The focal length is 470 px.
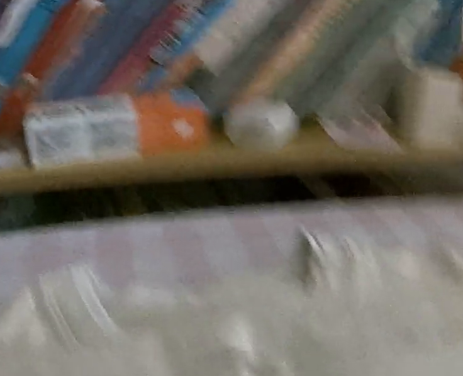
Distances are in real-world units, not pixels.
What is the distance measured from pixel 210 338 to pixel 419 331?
129 mm

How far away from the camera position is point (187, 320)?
0.879 ft

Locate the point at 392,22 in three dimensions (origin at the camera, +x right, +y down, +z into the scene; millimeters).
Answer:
(163, -172, 438)

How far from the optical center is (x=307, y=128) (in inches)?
17.71

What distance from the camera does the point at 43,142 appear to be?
0.35 meters

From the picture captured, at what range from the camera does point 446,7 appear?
0.44 metres

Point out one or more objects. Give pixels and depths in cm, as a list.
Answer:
- cream shirt (184, 347): 24.8 cm

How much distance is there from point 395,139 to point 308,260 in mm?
200

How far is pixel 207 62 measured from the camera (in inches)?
16.84

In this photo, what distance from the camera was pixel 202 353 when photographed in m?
0.25

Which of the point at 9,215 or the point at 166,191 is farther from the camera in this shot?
the point at 166,191

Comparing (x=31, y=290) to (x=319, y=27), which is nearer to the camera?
(x=31, y=290)

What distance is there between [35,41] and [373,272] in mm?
328

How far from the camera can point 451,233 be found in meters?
0.37

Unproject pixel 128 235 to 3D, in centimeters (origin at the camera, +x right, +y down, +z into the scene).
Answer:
(-7.7, 3.5, 34.7)

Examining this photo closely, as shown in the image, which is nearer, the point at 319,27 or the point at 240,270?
the point at 240,270

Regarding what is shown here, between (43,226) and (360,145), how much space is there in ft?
1.02

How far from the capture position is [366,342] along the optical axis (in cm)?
25.2
